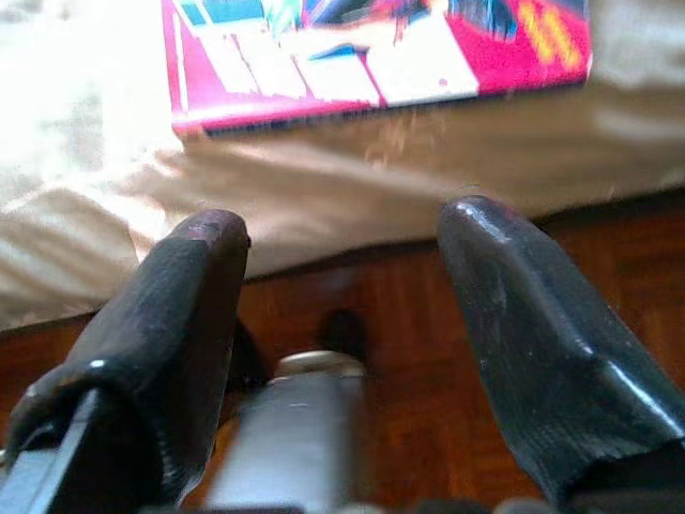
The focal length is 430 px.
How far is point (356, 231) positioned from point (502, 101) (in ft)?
0.367

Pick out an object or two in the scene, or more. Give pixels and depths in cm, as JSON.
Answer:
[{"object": "comic book", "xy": [375, 53], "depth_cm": 23.5}]

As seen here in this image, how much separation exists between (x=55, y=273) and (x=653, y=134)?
1.250 feet

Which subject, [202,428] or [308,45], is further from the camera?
[308,45]

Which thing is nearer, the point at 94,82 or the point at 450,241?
the point at 450,241

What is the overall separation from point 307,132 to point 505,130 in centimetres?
11.2

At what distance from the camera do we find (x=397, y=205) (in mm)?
265

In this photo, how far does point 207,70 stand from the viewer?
9.67 inches

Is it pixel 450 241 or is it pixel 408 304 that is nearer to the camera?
pixel 450 241

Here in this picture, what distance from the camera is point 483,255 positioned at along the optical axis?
0.252 ft

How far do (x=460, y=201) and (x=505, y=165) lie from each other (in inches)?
7.17

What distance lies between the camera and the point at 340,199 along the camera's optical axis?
260 mm

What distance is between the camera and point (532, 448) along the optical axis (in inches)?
2.60

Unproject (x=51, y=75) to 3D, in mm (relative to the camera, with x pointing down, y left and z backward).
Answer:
(-104, 170, -253)

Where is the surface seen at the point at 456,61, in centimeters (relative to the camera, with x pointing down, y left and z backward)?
(-10.2, -6.2, -23.0)

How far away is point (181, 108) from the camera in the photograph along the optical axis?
24.8cm

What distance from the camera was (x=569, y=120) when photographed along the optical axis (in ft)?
0.804

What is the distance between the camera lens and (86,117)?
9.96 inches
